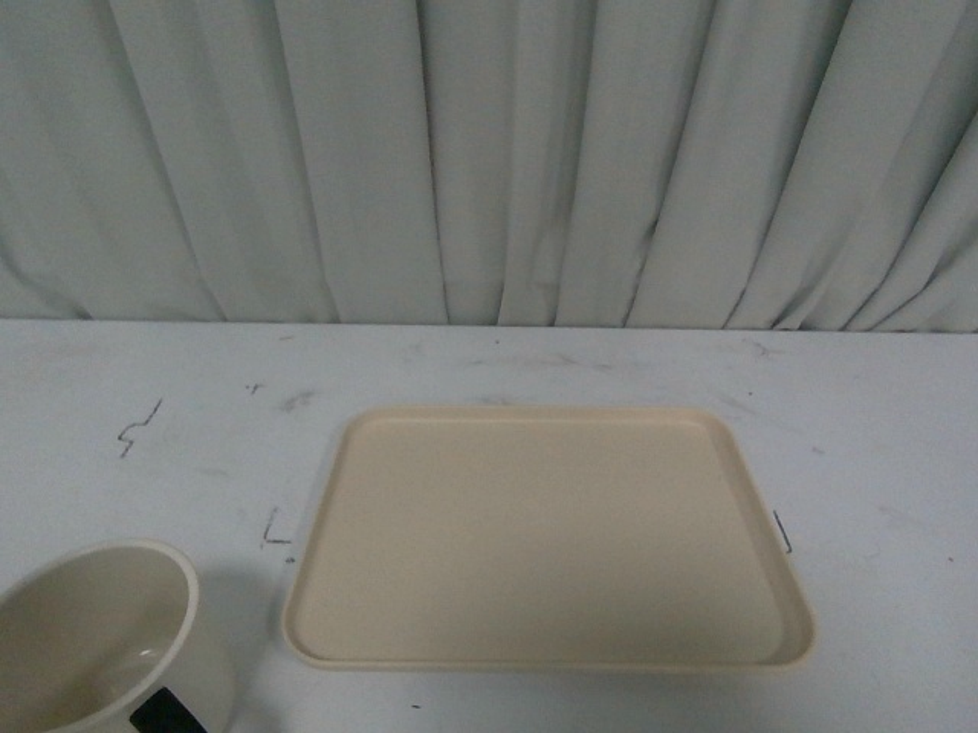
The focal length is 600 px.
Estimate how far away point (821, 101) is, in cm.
45.0
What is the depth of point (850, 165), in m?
0.470
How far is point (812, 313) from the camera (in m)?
0.582
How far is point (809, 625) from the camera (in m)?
0.343
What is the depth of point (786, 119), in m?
0.472
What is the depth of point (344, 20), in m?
0.414
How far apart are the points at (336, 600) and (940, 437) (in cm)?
51.4
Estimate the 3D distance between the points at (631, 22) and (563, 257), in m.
0.194
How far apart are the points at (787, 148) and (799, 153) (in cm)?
1.3
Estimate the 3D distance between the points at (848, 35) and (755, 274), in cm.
19.4
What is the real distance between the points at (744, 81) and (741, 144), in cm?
4.8
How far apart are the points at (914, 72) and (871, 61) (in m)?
0.030
